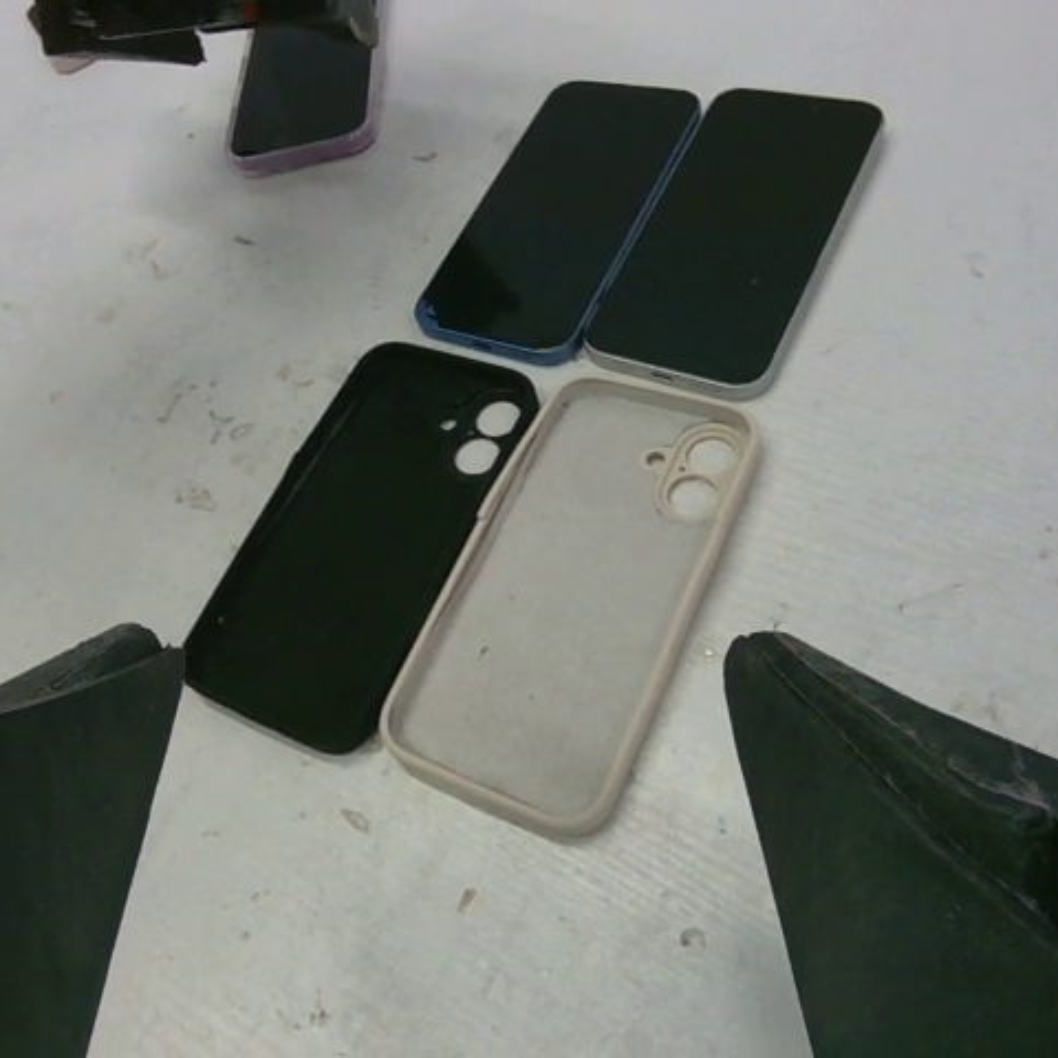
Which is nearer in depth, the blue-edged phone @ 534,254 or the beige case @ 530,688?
Should be the beige case.
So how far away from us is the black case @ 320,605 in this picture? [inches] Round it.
Maybe 13 in.
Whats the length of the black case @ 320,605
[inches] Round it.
around 6 in
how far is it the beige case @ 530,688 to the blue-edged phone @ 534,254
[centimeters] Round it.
Just about 18 cm.
